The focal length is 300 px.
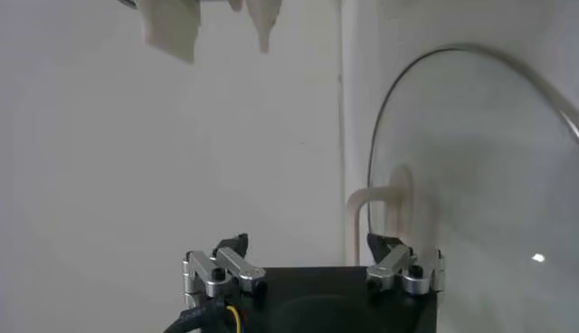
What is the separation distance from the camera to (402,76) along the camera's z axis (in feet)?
0.908

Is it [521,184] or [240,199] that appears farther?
[240,199]

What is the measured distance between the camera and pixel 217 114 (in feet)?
1.626

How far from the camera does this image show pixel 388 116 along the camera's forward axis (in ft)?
1.027

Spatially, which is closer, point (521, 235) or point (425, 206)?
point (521, 235)

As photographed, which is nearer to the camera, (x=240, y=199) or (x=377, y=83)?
(x=377, y=83)

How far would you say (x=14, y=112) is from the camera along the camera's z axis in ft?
1.497

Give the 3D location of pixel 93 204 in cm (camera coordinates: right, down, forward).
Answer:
(-34.3, 6.1, 50.9)

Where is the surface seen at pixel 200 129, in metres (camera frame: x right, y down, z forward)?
(-0.154, -0.066, 0.498)

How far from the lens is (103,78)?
1.525 ft

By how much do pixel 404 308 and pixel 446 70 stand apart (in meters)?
0.163

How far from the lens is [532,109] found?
0.144m

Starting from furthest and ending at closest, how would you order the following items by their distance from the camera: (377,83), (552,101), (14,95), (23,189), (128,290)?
(128,290) > (23,189) > (14,95) > (377,83) > (552,101)

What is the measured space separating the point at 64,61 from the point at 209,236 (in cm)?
36.0

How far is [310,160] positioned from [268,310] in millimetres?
399

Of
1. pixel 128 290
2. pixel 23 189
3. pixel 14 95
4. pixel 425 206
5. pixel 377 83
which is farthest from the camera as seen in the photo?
pixel 128 290

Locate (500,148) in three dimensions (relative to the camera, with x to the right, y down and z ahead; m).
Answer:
(0.116, -0.011, 0.164)

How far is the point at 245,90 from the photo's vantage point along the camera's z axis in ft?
1.614

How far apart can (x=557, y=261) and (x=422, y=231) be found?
120 millimetres

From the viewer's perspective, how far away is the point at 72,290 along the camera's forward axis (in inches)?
21.16

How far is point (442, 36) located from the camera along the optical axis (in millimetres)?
211

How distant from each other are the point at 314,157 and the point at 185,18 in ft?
1.170
